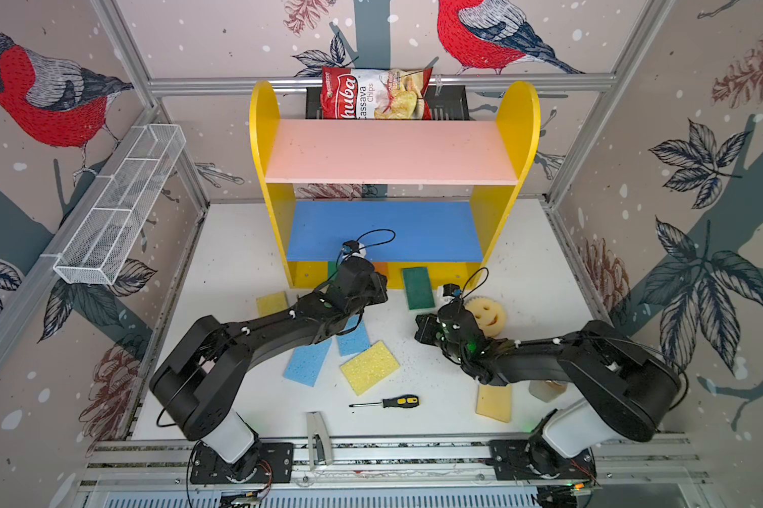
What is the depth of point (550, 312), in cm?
97.3
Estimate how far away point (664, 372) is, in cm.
46.8
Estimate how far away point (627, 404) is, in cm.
44.1
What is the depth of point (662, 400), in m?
0.455
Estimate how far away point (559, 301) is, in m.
0.990
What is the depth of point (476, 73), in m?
0.956
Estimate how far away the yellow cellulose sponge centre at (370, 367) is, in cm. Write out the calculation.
Opposite edges: (347, 382), (392, 352)
Actual size ≈ 12.6 cm
Size in pixels = √((392 − 347)² + (382 − 352)²) = 54 px
Focal length ≈ 370 px
Depth = focal length × actual size / size in pixels = 370 × 12.6 / 54 = 86.3 cm
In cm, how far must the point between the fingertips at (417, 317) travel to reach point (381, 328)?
9.6
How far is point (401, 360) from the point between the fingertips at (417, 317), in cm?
11.1
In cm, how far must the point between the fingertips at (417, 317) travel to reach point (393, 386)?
17.4
